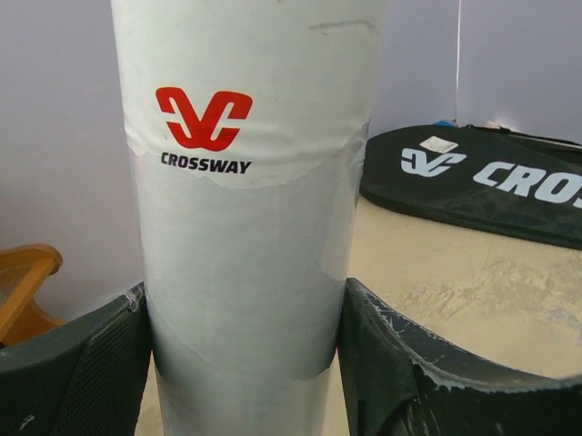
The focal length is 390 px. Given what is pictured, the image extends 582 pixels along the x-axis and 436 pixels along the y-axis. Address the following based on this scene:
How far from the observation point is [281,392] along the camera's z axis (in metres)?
0.111

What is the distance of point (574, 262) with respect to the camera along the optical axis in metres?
0.490

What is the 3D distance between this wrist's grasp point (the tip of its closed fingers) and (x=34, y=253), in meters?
0.398

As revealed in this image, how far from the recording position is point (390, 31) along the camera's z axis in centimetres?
71.0

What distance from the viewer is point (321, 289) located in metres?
0.105

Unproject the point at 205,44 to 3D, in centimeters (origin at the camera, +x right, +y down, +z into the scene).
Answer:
(-1.6, -3.2, 7.2)

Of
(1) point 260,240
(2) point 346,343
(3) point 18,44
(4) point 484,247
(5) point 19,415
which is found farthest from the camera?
(4) point 484,247

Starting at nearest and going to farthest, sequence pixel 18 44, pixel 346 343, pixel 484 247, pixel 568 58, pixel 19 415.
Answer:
pixel 19 415 → pixel 346 343 → pixel 18 44 → pixel 484 247 → pixel 568 58

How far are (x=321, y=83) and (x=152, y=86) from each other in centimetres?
3.4

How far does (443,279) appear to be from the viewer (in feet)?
1.661

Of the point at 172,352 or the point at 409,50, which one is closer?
the point at 172,352

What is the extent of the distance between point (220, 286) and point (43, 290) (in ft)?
1.865

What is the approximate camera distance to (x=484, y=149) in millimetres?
648

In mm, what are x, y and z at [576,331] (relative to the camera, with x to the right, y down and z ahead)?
(296, 119, 411)

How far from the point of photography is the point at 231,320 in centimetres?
9.7

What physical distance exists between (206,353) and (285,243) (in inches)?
1.50

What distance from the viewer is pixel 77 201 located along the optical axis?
0.520m

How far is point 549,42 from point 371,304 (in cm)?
77.2

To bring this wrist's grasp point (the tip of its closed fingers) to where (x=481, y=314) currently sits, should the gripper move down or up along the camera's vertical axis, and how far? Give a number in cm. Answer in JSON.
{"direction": "down", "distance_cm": 8.4}

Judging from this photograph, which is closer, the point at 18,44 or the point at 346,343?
the point at 346,343

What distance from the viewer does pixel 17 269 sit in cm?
43.2

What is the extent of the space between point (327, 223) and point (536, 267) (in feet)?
1.638

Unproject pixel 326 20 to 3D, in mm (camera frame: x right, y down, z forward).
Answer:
(7, -37, 74)

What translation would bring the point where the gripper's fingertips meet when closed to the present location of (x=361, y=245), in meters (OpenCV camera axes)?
(0.119, 0.016, 0.446)

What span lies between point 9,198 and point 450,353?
54.8 centimetres

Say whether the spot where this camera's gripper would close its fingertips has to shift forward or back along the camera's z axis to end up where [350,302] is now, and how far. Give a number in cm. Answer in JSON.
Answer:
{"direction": "back", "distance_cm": 2.4}

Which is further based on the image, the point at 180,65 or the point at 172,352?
the point at 172,352
